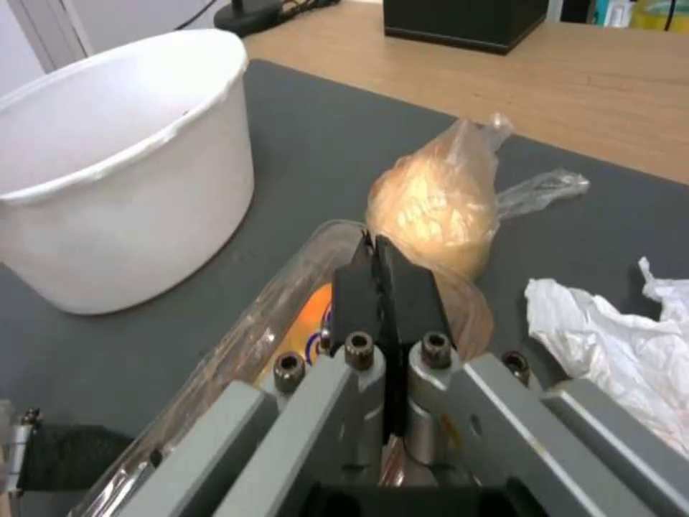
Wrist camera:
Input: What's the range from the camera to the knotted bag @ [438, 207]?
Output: Roughly 202 mm.
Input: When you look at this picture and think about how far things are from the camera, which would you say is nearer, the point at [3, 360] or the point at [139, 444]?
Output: The point at [139, 444] is closest.
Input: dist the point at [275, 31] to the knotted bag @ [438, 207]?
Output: Straight line: 599 mm.
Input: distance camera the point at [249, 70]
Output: I'd say 541 mm.
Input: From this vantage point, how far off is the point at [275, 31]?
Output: It's roughly 680 mm from the lens.
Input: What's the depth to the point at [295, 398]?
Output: Roughly 73 mm from the viewpoint.
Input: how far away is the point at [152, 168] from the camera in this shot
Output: Around 211 mm.
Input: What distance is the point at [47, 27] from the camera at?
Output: Depth: 772 mm.
